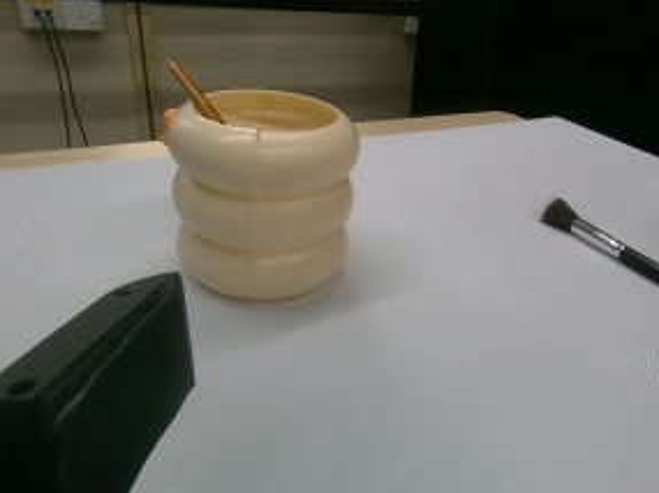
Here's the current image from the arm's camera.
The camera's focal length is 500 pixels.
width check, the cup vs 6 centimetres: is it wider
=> Yes
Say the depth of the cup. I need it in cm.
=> 24.7
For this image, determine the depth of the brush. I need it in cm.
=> 38.6
